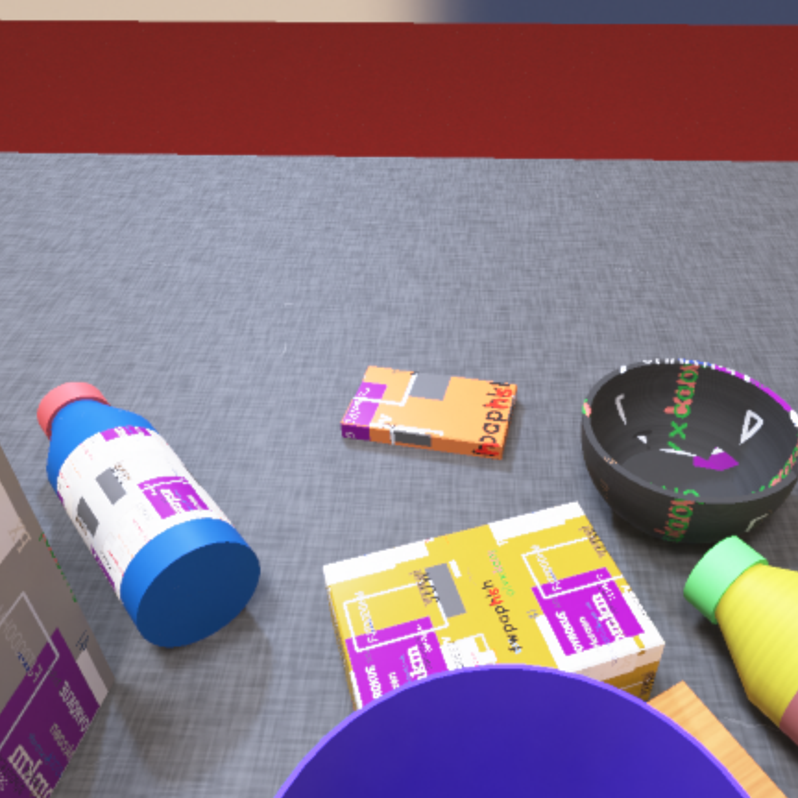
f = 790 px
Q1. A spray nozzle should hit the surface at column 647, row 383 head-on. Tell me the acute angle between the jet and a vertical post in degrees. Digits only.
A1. 83

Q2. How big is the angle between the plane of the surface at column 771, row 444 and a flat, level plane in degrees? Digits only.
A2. 75

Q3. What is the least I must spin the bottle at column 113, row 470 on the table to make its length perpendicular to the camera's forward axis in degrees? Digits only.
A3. 54

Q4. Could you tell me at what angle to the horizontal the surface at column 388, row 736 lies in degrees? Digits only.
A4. 90

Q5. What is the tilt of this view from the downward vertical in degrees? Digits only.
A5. 51

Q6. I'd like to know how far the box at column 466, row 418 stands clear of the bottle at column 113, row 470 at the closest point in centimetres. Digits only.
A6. 7.7

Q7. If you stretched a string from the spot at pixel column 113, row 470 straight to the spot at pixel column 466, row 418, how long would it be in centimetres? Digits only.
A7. 16.1

